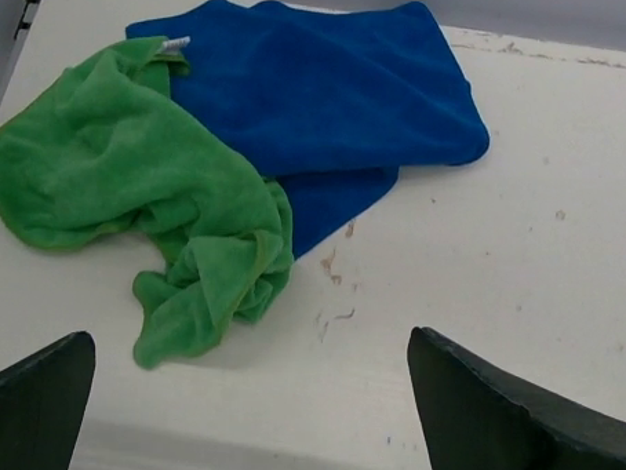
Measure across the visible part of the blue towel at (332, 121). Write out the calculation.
Actual span ≈ 18.3 cm
Edges: (267, 1), (375, 200)
Span in the image = √((375 − 267)² + (200 − 1)²) = 226 px
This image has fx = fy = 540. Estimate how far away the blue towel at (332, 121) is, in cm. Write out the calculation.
Depth = focal length × actual span / span in the image = 540 × 18.3 / 226 = 43.7 cm
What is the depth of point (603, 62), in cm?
44.7
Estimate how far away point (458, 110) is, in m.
0.411
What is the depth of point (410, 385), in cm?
37.6
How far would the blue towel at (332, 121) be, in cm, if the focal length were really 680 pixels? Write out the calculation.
Depth = focal length × actual span / span in the image = 680 × 18.3 / 226 = 55.1 cm
